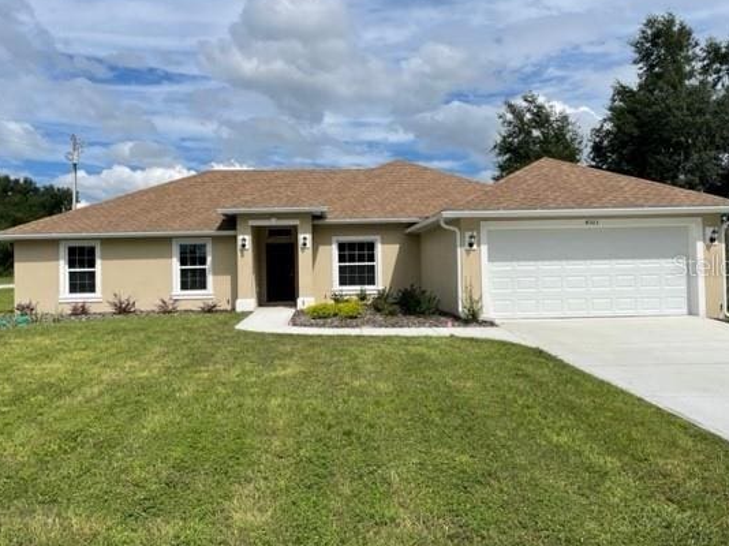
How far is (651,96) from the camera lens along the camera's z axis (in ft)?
108

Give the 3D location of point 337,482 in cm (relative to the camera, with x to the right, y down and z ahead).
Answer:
(-20, 157, 450)

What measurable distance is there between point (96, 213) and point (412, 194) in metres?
10.3

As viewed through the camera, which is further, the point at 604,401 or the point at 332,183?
the point at 332,183

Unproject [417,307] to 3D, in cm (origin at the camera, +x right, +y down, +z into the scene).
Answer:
(138, 91, 1573)

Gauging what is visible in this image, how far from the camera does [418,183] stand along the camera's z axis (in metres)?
20.8

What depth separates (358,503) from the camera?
162 inches

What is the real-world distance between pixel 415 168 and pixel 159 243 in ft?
30.8

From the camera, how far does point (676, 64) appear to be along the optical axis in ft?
111

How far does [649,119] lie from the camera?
108 ft

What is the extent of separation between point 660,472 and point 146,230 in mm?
16222

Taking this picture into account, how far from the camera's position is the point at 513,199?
14.5 metres

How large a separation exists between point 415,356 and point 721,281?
924cm

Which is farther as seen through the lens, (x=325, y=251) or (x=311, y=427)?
(x=325, y=251)

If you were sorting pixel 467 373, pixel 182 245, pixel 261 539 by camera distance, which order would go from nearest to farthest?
pixel 261 539, pixel 467 373, pixel 182 245

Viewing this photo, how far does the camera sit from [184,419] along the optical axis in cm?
610

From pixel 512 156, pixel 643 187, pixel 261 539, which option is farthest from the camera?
pixel 512 156

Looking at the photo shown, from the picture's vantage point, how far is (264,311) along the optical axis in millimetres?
17016

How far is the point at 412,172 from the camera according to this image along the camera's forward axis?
21530mm

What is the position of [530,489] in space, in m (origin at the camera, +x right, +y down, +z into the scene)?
(1.20, 1.57, 4.35)

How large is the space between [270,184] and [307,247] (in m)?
4.63

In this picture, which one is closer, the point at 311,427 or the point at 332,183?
the point at 311,427

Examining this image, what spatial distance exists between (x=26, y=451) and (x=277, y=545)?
2950mm
